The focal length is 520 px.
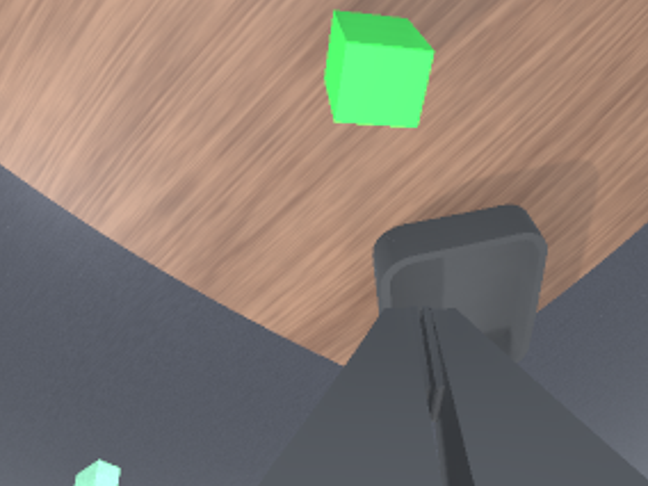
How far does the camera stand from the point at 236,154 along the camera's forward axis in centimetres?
34.9

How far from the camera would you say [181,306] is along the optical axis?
51.89 inches

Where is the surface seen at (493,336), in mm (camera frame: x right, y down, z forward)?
(170, 99, 509)

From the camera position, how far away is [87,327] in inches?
53.27

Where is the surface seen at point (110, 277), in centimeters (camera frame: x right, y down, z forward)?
(-53.1, 9.9, 123.6)

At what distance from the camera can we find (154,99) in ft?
1.038

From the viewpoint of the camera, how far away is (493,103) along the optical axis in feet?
1.118

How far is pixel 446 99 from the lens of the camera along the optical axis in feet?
1.100

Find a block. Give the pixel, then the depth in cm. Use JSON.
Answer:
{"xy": [377, 69], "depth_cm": 25.3}

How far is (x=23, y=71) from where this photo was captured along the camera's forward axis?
293 mm

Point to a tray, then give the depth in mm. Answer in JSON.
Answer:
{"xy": [473, 277], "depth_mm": 447}

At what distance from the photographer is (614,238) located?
445mm
